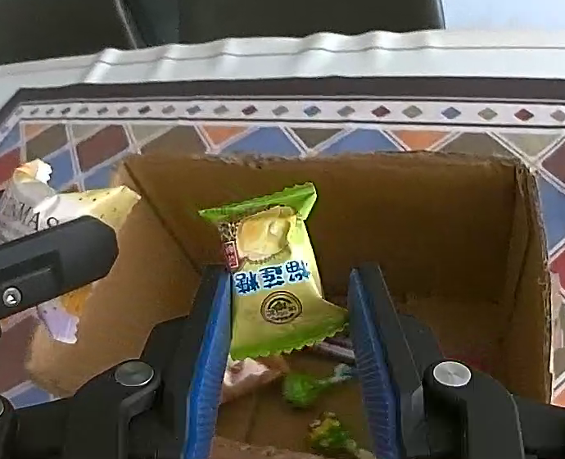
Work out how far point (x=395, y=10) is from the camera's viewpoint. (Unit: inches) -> Around 22.6 in.
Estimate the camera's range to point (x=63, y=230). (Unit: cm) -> I'd say 12.8 cm.
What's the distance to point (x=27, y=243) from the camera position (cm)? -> I'd estimate 11.8 cm.
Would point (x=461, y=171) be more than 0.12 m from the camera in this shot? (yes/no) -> Yes
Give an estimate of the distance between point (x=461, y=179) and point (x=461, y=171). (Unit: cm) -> I get 0.5 cm.
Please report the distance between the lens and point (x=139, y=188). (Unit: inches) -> It's 12.2 in away.
